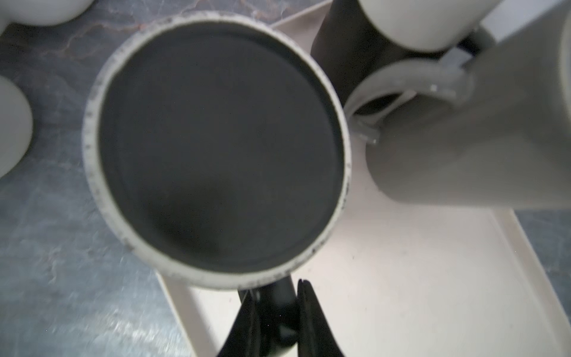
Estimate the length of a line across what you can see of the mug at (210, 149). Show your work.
Physical size ~ 7.5 cm
Edge pixels: (82, 136), (350, 164)
Size in the image = sqrt((350 - 82)**2 + (164 - 136)**2) = 269 px
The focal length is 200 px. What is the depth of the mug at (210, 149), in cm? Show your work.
Distance = focal length * physical size / size in the image = 200 * 7.5 / 269 = 5.6 cm
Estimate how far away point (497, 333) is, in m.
0.17
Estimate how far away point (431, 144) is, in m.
0.10
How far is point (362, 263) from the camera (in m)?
0.17
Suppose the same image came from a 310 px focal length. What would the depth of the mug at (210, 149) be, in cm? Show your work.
Distance = focal length * physical size / size in the image = 310 * 7.5 / 269 = 8.6 cm
